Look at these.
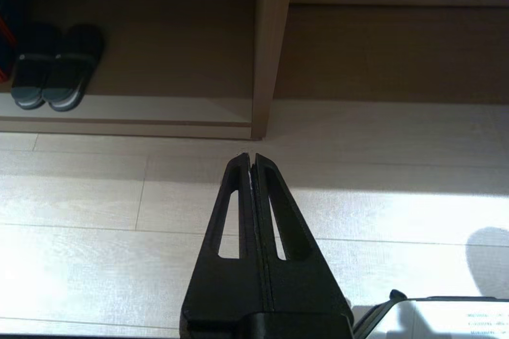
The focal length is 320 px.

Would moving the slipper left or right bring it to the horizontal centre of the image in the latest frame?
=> right
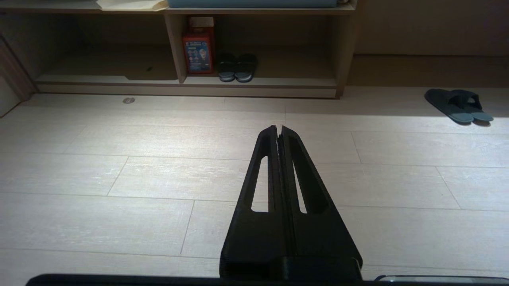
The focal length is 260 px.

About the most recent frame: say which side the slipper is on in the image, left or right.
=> right
